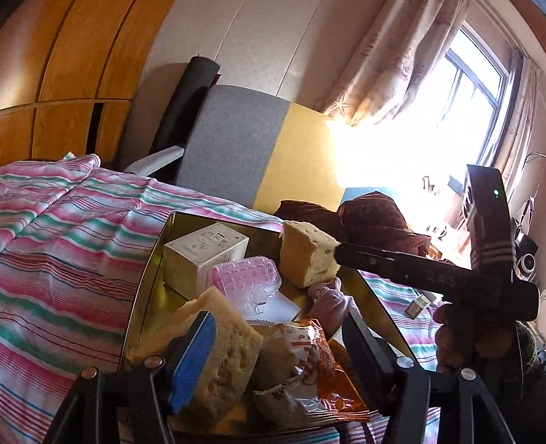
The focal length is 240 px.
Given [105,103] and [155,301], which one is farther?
[105,103]

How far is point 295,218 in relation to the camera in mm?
719

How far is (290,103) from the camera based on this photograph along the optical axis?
1.018 meters

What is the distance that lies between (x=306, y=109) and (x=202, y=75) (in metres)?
0.548

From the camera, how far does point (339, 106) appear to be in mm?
1128

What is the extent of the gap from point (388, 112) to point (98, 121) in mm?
1464

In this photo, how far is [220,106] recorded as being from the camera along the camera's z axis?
97.0cm

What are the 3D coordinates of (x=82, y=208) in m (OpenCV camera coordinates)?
(-0.325, -0.035, 0.308)

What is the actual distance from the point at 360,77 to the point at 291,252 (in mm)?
1172

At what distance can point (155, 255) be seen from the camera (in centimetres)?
22.6

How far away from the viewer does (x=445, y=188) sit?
143.9 cm

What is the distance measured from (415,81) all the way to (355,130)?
50.4 cm

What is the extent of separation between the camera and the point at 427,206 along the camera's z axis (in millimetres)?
1336

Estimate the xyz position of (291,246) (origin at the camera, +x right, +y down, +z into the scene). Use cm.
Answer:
(2.6, 3.3, 32.0)

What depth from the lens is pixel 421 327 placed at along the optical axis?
361 mm

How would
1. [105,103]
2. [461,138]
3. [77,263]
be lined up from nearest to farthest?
[77,263]
[105,103]
[461,138]

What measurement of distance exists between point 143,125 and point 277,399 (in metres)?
1.468

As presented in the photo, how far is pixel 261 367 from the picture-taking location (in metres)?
0.144

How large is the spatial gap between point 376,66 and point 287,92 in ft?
1.729

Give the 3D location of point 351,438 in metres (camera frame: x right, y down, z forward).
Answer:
(0.073, 0.196, 0.139)

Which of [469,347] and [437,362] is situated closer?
[469,347]

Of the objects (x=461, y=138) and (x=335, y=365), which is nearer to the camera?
(x=335, y=365)

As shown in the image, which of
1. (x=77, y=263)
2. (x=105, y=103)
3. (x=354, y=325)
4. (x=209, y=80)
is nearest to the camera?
(x=354, y=325)
